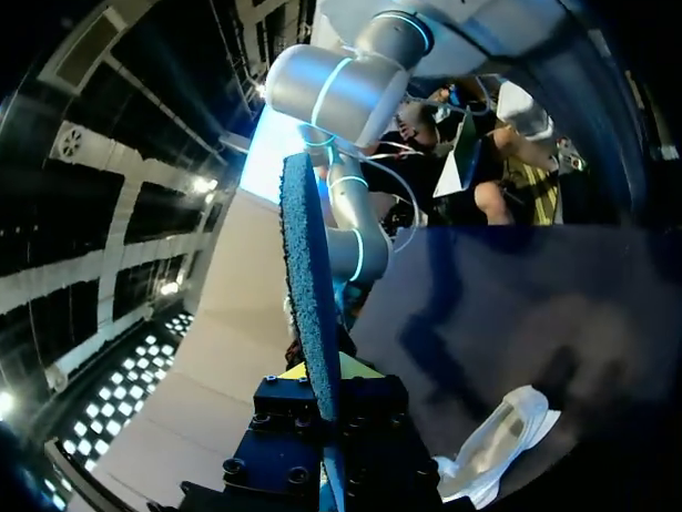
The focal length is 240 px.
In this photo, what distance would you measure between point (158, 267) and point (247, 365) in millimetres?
4261

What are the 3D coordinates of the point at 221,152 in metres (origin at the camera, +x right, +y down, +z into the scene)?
(-3.013, -2.664, 4.988)

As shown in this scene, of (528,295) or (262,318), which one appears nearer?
(528,295)

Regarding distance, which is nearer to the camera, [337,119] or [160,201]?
[337,119]

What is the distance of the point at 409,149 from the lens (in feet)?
4.324

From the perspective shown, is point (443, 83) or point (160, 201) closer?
point (443, 83)

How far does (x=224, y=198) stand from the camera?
5519 millimetres

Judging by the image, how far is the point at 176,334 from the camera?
4.755m

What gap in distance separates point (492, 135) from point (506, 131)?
0.083 metres

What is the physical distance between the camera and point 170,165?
366.4 centimetres

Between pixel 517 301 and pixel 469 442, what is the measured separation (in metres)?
0.275

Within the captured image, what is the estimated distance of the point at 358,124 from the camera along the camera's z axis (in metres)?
0.265

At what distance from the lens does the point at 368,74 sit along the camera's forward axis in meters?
0.235

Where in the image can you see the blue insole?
(307, 269)

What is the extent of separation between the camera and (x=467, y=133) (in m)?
0.834

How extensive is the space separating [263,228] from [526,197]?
227.0 centimetres

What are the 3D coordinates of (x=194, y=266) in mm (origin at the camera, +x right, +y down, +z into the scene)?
(-4121, 269, 5701)

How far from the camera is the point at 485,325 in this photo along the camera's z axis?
408 millimetres
